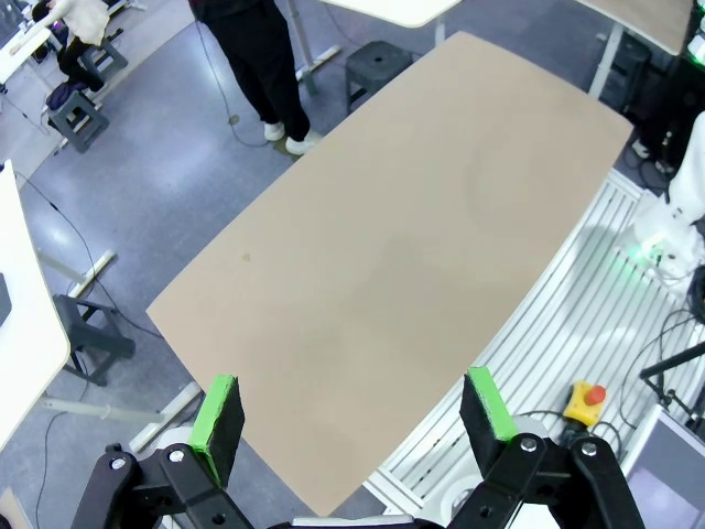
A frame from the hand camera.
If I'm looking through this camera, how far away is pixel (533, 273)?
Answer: 74.4 cm.
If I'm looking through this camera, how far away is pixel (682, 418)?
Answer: 66.5 cm.
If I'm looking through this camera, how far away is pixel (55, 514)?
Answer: 149.4 cm.
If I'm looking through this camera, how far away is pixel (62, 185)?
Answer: 240.1 cm.
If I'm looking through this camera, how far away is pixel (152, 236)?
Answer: 204.8 cm.
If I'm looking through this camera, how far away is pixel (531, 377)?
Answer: 79.8 cm.
